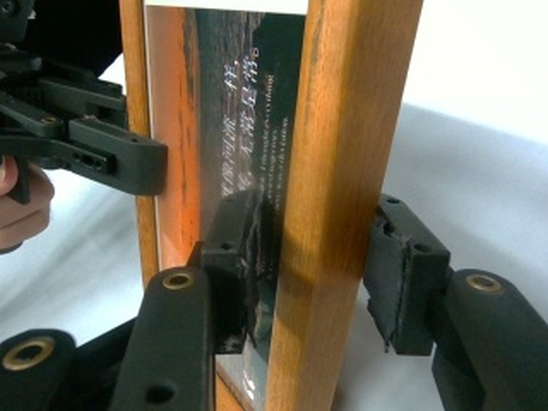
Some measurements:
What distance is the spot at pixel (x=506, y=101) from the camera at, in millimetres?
~192 millimetres
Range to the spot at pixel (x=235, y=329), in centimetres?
~7.6 centimetres
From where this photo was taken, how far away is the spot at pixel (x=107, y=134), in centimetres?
~14.4 centimetres
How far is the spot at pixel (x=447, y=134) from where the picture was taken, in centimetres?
~19.9 centimetres
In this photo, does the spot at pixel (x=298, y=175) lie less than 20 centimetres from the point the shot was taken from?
yes
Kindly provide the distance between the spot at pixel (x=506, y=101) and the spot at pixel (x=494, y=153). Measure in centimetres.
~3.2 centimetres
